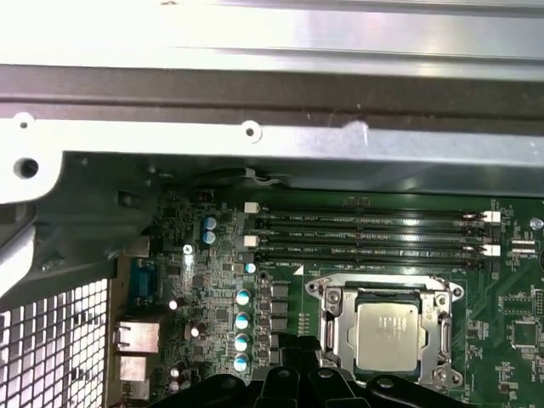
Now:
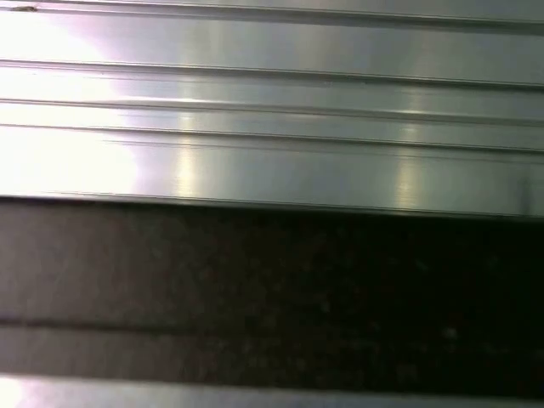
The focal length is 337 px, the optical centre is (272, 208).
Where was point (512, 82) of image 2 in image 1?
out of view
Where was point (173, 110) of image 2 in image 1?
hidden
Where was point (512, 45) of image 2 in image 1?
out of view
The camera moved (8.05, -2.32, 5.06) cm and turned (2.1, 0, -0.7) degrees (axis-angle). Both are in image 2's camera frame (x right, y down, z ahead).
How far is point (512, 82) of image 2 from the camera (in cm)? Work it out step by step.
Same point in image 1: out of view, so can't triangulate
Depth by eye ≈ 20.3 cm
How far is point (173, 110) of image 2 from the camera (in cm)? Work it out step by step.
Same point in image 1: hidden, so can't triangulate
Depth by eye ≈ 20.7 cm
